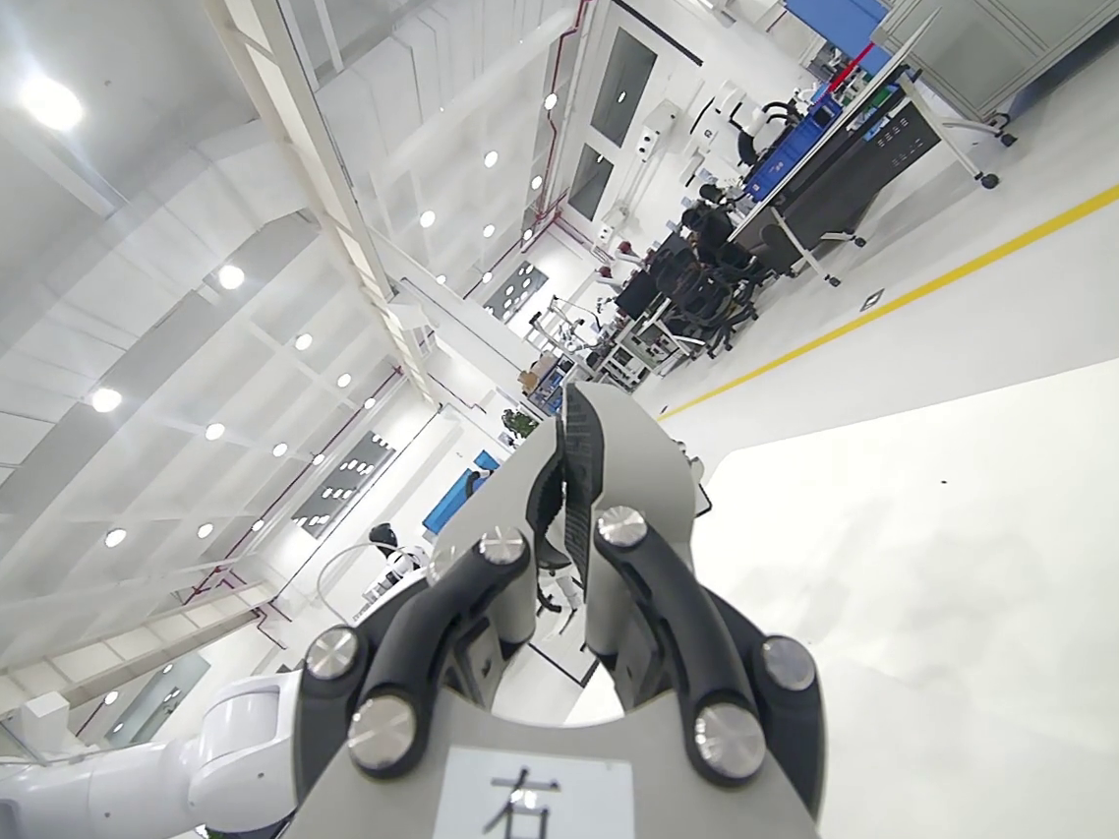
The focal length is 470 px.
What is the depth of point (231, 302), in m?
3.875
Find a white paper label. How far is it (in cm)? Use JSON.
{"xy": [513, 811], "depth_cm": 5.6}
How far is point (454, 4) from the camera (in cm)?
369.5
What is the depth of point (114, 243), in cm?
278.5
